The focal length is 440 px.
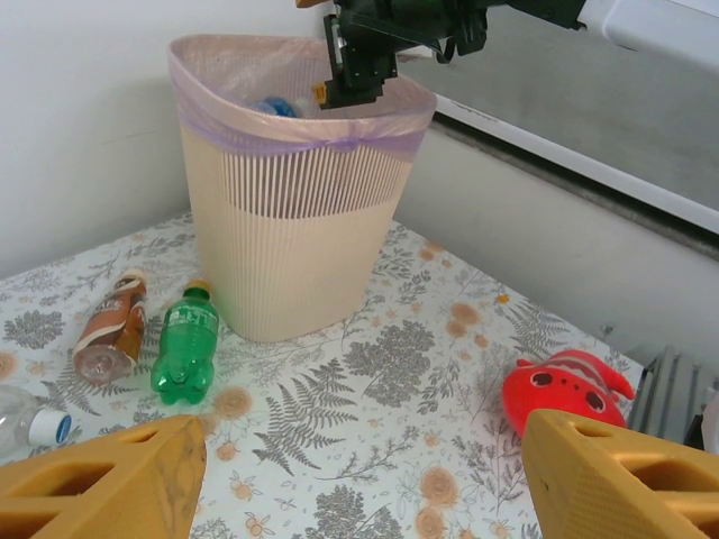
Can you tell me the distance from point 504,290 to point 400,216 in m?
0.340

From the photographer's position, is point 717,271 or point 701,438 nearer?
point 701,438

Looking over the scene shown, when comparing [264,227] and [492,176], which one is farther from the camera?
[492,176]

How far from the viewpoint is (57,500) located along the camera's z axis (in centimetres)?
6.0

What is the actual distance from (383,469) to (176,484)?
1.370 ft

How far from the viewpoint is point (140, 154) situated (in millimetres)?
668

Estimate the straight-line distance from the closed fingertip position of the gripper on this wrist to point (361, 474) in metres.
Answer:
0.398

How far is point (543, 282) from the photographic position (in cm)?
85.9

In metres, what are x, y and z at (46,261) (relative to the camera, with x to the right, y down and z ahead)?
(-0.447, -0.013, 0.636)

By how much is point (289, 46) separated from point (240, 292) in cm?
31.6

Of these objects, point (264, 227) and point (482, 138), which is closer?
point (264, 227)

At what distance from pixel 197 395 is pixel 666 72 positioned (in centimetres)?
72.6

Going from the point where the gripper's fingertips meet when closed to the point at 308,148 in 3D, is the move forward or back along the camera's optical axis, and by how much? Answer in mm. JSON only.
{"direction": "forward", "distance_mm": 277}

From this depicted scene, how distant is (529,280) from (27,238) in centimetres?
84.2

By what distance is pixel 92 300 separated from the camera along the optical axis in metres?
0.556

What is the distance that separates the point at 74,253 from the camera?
0.664m

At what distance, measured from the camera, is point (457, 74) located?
2.539ft

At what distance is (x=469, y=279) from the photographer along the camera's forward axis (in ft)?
2.444

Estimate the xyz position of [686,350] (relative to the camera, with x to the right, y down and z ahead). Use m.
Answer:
(0.566, 0.138, 0.745)

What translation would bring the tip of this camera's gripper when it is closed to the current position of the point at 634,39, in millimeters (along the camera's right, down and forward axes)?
(169, -176, 175)

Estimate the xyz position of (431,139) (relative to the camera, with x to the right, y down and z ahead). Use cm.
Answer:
(15.3, -25.8, 87.7)

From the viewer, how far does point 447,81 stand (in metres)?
0.789

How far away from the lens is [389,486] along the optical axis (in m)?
0.446

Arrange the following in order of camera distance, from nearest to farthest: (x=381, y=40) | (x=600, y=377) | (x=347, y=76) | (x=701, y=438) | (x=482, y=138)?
1. (x=381, y=40)
2. (x=347, y=76)
3. (x=701, y=438)
4. (x=600, y=377)
5. (x=482, y=138)

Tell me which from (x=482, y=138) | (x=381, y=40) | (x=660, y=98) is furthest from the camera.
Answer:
(x=482, y=138)

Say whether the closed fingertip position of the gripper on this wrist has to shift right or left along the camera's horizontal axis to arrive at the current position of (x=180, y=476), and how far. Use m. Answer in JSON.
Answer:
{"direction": "left", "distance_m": 0.035}

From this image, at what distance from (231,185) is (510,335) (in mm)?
463
